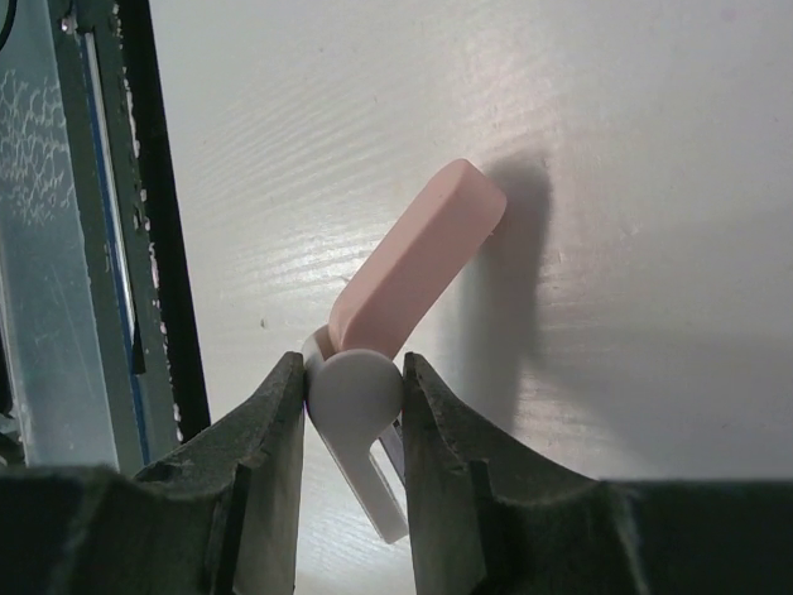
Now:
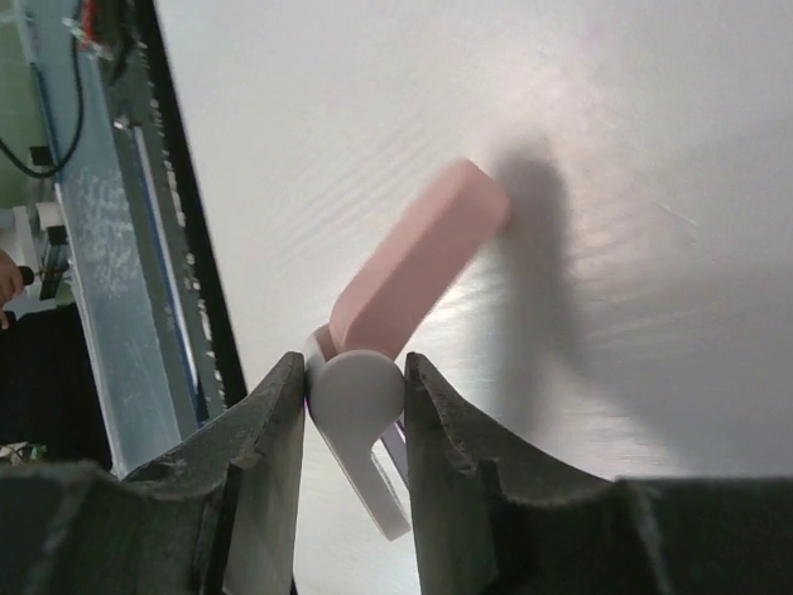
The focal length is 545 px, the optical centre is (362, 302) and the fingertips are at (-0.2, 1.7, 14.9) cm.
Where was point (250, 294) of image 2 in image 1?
[218, 246]
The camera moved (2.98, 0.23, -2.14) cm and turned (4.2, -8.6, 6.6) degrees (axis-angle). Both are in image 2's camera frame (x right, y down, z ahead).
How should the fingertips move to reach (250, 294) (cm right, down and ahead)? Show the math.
In image 1: (218, 246)
Lens distortion: small
Corrected for the turn = (218, 246) rotated by (-4.2, 8.6, -6.6) degrees = (300, 299)
Disparity in x = 300 − 250 = 50 px
Pixels from centre = 300 − 362 = -62 px
Depth = (focal length × move right − pixels from centre × move ahead) ÷ disparity = (545 × 2.98 − (-62) × (-2.14)) ÷ 50 = (1624.1 − 132.68) ÷ 50 = 1491.42 ÷ 50 = 29.8 cm
Right of the camera = (x − centre x) × depth ÷ focal length = (250 − 362) × 29.8 ÷ 545 = -6.1 cm
Down from the camera = (y − centre y) × depth ÷ focal length = (294 − 302) × 29.8 ÷ 545 = -0.4 cm
Offset = (right, down, depth) − fingertips = (-6.1, -0.4, 29.8) − (-0.2, 1.7, 14.9) = (-5.9, -2.1, 14.9) cm
Between the fingers? no
